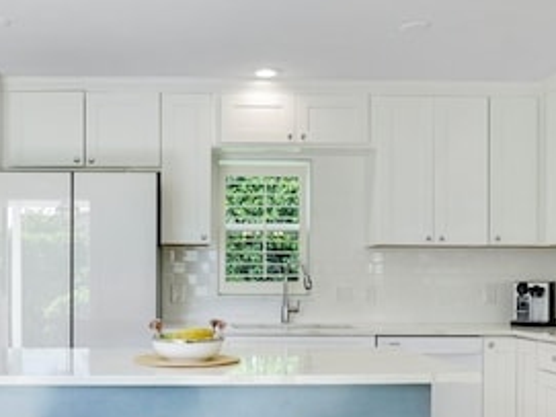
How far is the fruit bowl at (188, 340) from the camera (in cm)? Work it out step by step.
Edges: (152, 341), (223, 340)
Real size ≈ 23.7 cm
Apparent size = √((223 - 152)² + (341 - 340)²) = 71 px
Focal length ≈ 680 px
Distance = focal length × real size / apparent size = 680 × 23.7 / 71 = 227.0 cm
